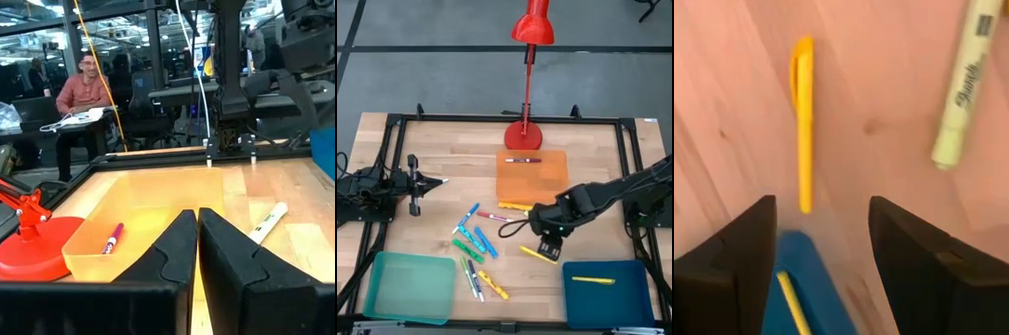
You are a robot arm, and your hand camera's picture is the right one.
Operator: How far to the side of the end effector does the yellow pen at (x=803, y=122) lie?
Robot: left 0.7 centimetres
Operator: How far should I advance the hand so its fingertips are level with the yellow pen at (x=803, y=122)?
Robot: approximately 13.8 centimetres
